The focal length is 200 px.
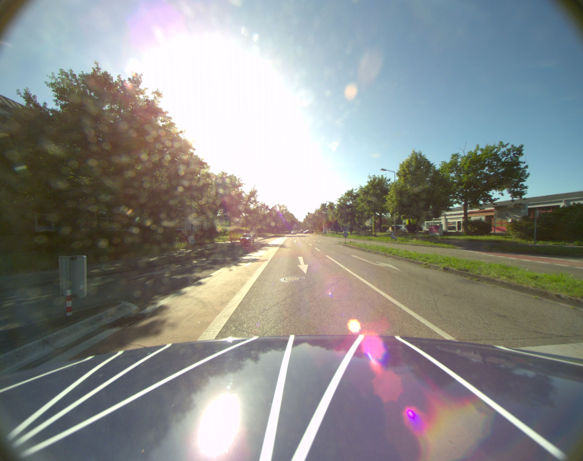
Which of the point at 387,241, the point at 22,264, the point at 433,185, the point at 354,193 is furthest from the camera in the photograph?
the point at 354,193

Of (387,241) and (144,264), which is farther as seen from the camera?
(387,241)

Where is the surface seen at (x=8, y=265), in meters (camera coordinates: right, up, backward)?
(-12.28, -1.41, -8.84)

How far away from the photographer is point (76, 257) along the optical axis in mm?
11139

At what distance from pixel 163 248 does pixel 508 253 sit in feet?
87.6

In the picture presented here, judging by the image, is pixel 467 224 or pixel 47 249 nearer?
pixel 47 249

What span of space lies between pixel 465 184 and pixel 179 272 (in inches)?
1094

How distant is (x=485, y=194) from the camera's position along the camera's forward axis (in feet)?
70.3

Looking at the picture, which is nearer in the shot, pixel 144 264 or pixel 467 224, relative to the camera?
pixel 144 264

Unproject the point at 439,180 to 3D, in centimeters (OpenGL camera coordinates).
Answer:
(1448, 514, -2017)

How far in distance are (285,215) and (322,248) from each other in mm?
49985

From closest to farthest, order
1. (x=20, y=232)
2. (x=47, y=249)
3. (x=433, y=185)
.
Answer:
(x=47, y=249) → (x=20, y=232) → (x=433, y=185)

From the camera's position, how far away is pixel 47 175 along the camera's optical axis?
9.46m

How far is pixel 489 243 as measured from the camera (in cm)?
1936

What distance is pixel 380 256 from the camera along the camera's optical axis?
1218 centimetres

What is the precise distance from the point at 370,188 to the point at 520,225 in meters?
16.5

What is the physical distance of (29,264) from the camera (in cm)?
928

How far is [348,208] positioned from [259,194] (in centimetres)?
1788

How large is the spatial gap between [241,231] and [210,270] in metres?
45.8

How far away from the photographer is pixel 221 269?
9.87 m

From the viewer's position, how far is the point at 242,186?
38.2 m

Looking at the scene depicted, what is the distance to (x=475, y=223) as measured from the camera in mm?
24281

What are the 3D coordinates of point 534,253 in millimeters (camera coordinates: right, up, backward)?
(15420, -1335, -13075)
